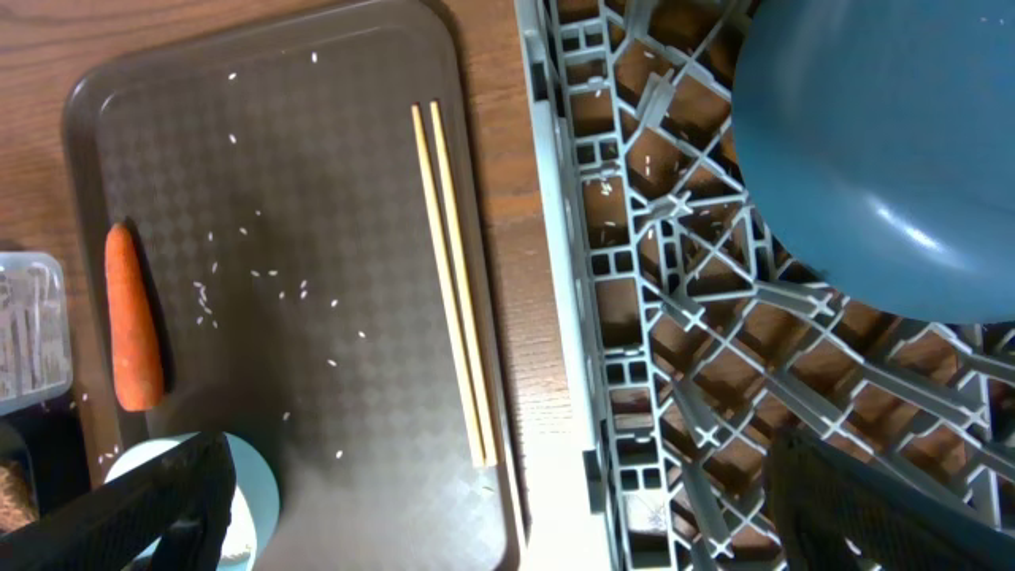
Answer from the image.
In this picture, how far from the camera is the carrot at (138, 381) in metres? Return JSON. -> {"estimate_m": 0.363}
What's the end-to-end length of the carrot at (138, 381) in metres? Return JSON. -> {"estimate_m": 0.132}
